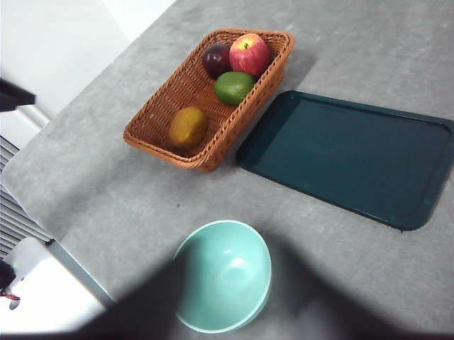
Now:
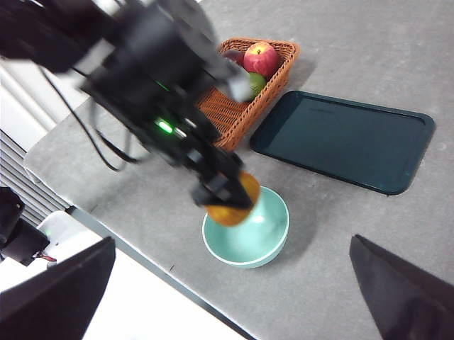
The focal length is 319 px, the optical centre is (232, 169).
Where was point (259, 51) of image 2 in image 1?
[247, 45]
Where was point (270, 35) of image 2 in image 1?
[266, 21]
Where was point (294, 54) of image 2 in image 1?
[288, 46]
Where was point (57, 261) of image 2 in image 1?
[20, 300]
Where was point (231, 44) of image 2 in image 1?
[218, 36]
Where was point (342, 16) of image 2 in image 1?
out of view
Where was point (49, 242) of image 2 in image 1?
[14, 277]
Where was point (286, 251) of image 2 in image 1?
[273, 303]
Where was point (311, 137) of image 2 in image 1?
[307, 151]
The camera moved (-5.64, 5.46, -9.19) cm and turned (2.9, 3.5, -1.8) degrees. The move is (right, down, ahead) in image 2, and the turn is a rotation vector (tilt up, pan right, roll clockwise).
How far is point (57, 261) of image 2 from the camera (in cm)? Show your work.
Match in image 1: (20, 300)
Lens distortion: small
Corrected for the turn = (20, 300) rotated by (-2.9, -3.5, 1.8) degrees = (-19, 318)
Disparity in x = -19 - 57 = -76 px
Pixels from centre = -19 - 232 = -251 px
Depth = (focal length * move right - pixels from centre * move ahead) / disparity = (319 * (-5.64) - (-251) * (-9.19)) / (-76) = (-1799.16 - 2306.69) / (-76) = -4105.85 / (-76) = 54.0 cm
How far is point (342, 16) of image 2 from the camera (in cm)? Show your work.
Match in image 1: out of view, so can't triangulate
Depth by eye: about 75.7 cm
